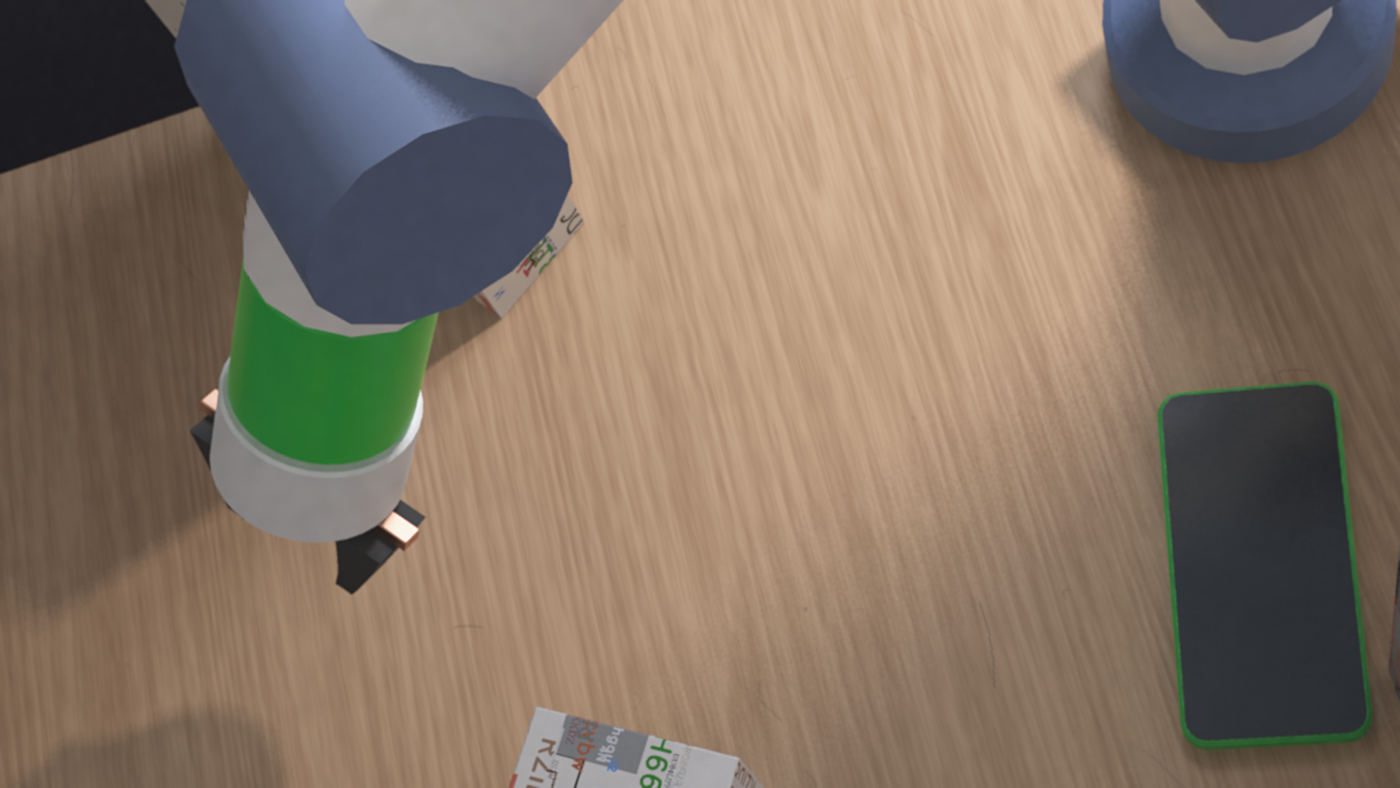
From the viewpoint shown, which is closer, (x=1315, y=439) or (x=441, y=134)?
(x=441, y=134)

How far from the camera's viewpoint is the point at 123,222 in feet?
3.798

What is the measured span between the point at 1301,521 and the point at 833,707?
0.203 metres

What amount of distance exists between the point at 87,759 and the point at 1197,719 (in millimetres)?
480

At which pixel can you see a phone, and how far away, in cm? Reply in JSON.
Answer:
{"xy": [1262, 568], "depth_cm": 94.9}

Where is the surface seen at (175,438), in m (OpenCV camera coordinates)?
(-0.243, 0.021, 1.102)

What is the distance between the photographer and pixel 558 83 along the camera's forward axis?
3.708 ft

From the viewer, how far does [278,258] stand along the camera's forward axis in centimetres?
79.1

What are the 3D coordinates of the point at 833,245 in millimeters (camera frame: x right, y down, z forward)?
(60, -66, 1061)

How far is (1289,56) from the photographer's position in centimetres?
100.1

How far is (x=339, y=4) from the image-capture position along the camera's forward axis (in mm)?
741

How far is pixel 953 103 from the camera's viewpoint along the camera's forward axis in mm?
1076

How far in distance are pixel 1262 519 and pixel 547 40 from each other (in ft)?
1.267

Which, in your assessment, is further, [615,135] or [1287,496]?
[615,135]

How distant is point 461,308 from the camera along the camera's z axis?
109.3 centimetres

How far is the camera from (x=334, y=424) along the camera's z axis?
0.846 meters

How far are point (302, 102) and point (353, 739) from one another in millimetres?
375

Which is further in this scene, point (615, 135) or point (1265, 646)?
point (615, 135)
